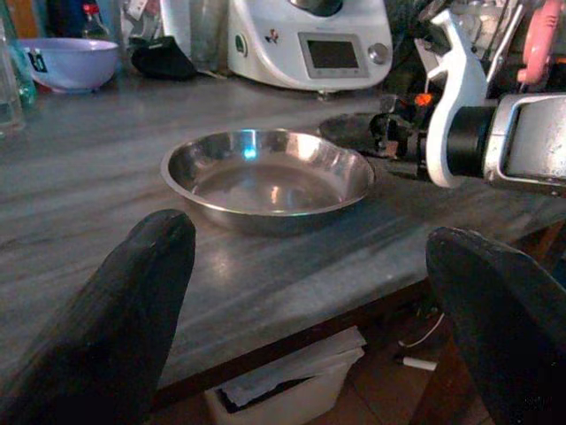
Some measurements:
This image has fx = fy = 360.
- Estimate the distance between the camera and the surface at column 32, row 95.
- Seen from the camera, the surface at column 32, row 95 lies at a depth of 44.6 centimeters.
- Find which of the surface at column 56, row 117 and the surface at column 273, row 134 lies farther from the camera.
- Of the surface at column 56, row 117 and the surface at column 273, row 134, the one sitting further away is the surface at column 56, row 117.
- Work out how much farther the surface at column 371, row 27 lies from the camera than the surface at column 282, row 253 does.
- The depth of the surface at column 371, row 27 exceeds that of the surface at column 282, row 253 by 41.5 centimeters.
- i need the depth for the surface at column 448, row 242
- From where the picture was taken, the surface at column 448, row 242 is about 9.1 centimeters away.
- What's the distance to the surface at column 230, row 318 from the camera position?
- Judging by eye, the surface at column 230, row 318 is 17.9 centimeters from the camera.
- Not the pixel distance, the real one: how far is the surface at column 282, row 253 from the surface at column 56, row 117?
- The distance from the surface at column 282, row 253 to the surface at column 56, row 117 is 36.0 centimeters.
